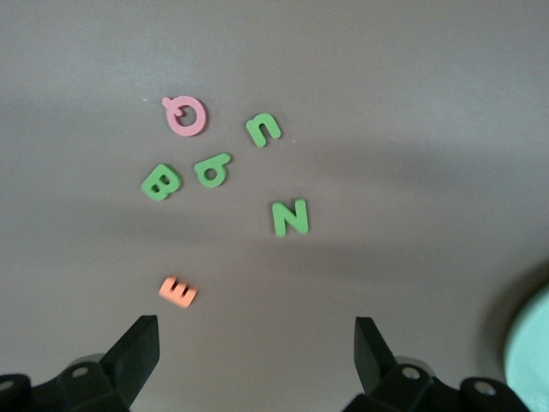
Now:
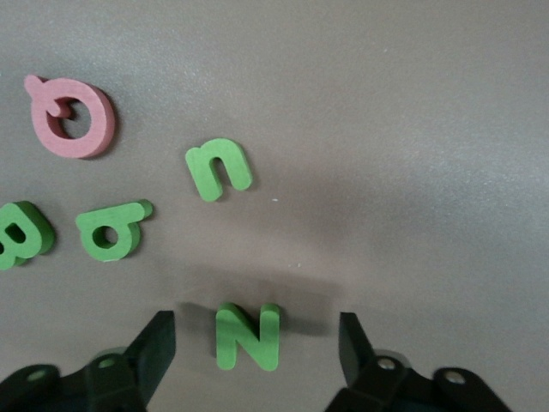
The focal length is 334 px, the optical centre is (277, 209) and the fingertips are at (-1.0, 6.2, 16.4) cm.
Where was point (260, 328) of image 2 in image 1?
[295, 210]
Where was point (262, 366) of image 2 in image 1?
[299, 230]
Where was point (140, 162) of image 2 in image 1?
[221, 132]
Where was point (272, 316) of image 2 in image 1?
[301, 202]
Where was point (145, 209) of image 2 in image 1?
[229, 156]
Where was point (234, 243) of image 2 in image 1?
[275, 168]
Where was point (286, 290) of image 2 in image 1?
[307, 189]
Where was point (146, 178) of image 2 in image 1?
[226, 140]
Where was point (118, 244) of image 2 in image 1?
[217, 176]
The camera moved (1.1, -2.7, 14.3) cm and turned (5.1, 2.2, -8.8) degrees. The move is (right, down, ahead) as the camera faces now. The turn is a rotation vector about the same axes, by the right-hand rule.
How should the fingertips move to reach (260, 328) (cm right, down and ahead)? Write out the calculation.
Match in image 1: (295, 210)
Lens distortion: small
Without the rotation = (295, 210) rotated by (-5.1, -2.2, 8.8) degrees = (280, 241)
Disparity in y = 241 - 328 = -87 px
Pixels from centre = 241 - 209 = 32 px
Depth = (focal length * move down - pixels from centre * move ahead) / disparity = (334 * (-2.7) - 32 * 14.3) / (-87) = (-901.8 - 457.6) / (-87) = -1359.4 / (-87) = 15.6 cm
Right of the camera = (x - centre x) * depth / focal length = (260 - 277) * 15.6 / 334 = -0.8 cm
Down from the camera = (y - centre y) * depth / focal length = (328 - 209) * 15.6 / 334 = 5.6 cm
From the fingertips = (right, down, depth) - fingertips = (-0.8, 5.6, 15.6) - (-1.0, 6.2, 16.4) = (0.2, -0.6, -0.8) cm
Would the fingertips close on that exact spot? yes
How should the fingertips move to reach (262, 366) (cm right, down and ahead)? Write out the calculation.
Match in image 1: (299, 230)
Lens distortion: small
Without the rotation = (299, 230) rotated by (-5.1, -2.2, 8.8) degrees = (281, 262)
Disparity in y = 262 - 366 = -104 px
Pixels from centre = 262 - 209 = 53 px
Depth = (focal length * move down - pixels from centre * move ahead) / disparity = (334 * (-2.7) - 53 * 14.3) / (-104) = (-901.8 - 757.9) / (-104) = -1659.7 / (-104) = 16.0 cm
Right of the camera = (x - centre x) * depth / focal length = (262 - 277) * 16.0 / 334 = -0.7 cm
Down from the camera = (y - centre y) * depth / focal length = (366 - 209) * 16.0 / 334 = 7.5 cm
From the fingertips = (right, down, depth) - fingertips = (-0.7, 7.5, 16.0) - (-1.0, 6.2, 16.4) = (0.3, 1.3, -0.4) cm
Would the fingertips close on that exact spot? maybe
